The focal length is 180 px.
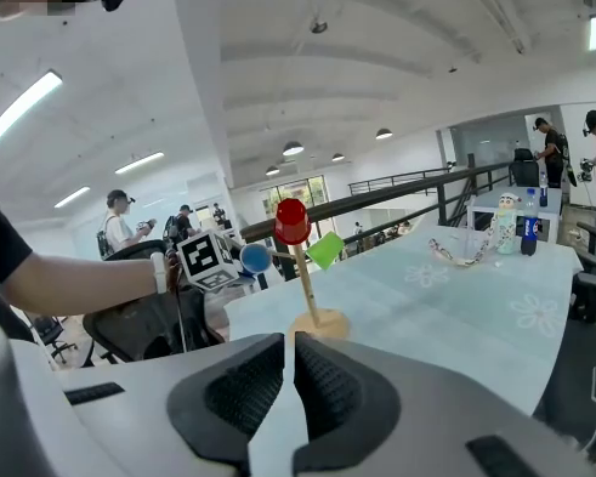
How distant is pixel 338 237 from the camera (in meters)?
0.413

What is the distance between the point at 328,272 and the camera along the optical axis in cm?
78.8

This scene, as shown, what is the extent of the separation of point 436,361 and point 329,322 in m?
0.274

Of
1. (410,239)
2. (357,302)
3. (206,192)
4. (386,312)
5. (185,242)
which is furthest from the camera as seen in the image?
(206,192)

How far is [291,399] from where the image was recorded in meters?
0.284

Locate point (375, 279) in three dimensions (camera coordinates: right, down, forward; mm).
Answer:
(283, 149, 635)

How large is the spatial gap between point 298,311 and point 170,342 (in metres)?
0.624

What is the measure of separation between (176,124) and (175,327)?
4502 millimetres

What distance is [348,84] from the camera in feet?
12.054

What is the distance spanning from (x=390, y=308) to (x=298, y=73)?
174.33 inches

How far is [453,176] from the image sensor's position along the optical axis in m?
1.318

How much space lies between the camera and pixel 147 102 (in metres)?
2.333

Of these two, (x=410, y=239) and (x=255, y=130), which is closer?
(x=410, y=239)

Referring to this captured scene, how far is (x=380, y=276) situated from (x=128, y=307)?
91.1 centimetres

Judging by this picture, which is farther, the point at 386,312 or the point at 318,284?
the point at 318,284

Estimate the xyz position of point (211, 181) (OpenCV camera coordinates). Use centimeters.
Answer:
(-249.0, -167.4, 491.7)

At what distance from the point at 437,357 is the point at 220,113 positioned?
8.059 ft

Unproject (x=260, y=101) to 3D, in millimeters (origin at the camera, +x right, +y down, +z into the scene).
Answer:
(-839, -3173, 3641)

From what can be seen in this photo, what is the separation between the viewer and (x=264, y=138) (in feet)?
16.831

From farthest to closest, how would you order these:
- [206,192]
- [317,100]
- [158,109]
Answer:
[206,192] > [317,100] > [158,109]

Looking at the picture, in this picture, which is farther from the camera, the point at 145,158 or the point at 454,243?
the point at 145,158

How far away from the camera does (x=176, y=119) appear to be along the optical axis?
124.03 inches

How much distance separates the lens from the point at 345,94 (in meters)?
4.045
